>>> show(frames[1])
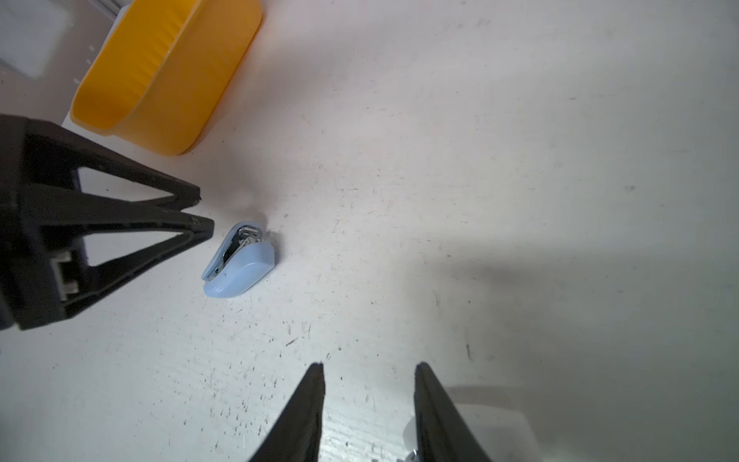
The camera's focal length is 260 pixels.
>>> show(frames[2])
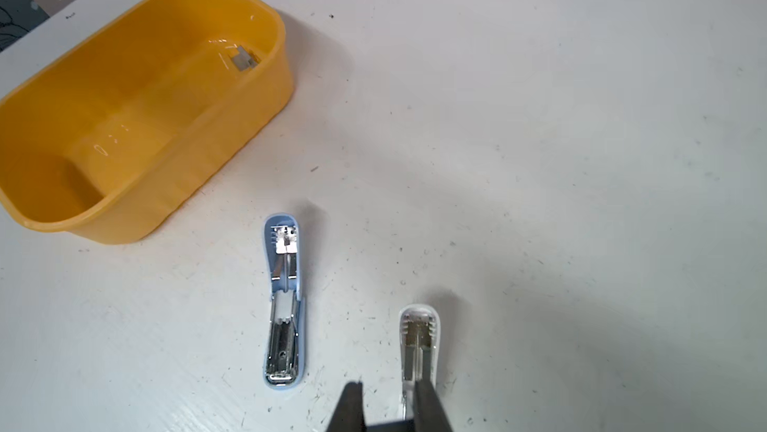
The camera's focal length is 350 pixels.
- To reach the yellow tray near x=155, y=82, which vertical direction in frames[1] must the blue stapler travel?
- Up
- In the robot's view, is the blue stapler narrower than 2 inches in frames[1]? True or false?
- True
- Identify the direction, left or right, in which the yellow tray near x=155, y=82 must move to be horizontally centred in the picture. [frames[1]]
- Right
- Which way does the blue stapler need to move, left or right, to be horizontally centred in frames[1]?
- Right
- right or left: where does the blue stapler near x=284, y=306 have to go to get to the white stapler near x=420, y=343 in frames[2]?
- Right
